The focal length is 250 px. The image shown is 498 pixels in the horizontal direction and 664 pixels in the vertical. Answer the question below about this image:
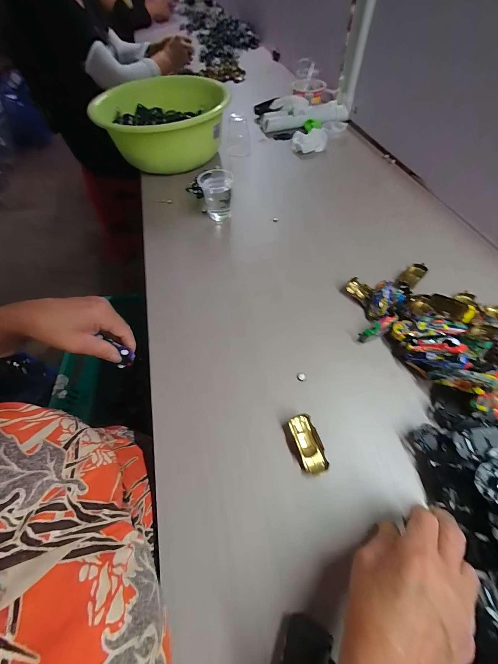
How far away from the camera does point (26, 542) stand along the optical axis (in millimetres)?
162

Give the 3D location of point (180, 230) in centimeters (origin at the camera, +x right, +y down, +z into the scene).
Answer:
(-14.7, -21.9, 54.9)

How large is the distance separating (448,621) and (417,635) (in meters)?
0.024

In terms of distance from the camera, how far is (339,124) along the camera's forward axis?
26.18 inches

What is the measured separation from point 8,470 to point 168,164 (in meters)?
0.630

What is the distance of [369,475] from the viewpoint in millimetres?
288

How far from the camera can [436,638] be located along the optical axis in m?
0.165

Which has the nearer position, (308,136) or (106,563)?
(106,563)

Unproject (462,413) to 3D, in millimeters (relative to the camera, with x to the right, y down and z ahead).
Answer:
(248, 95, 296)

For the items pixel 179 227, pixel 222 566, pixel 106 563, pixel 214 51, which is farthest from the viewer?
pixel 214 51

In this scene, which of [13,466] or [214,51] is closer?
[13,466]

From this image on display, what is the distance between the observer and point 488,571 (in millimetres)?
224

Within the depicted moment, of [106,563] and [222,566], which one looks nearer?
[106,563]

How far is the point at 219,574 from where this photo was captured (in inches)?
10.06

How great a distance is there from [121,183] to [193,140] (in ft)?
2.868

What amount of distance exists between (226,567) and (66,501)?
171 millimetres

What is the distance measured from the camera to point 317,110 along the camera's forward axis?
2.326ft

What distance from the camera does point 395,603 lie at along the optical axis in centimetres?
17.4

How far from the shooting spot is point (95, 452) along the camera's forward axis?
24.6cm

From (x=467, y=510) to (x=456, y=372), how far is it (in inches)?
5.44

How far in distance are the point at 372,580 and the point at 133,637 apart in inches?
6.68

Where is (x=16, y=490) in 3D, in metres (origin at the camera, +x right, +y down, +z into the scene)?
(-0.162, 0.110, 0.178)

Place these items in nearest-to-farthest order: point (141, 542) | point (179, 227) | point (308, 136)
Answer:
1. point (141, 542)
2. point (179, 227)
3. point (308, 136)
